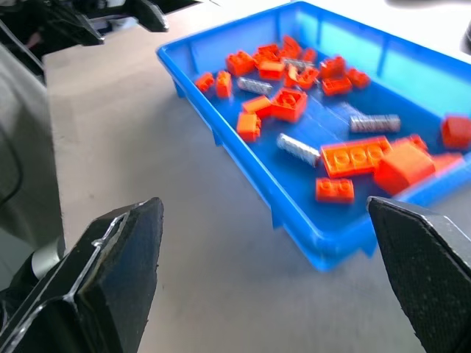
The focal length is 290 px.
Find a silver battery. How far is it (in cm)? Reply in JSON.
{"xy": [299, 150], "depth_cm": 27.2}
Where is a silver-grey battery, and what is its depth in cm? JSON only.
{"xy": [254, 86], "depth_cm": 35.5}
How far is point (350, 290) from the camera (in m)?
0.19
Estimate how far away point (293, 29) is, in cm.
42.1
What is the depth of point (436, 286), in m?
0.07
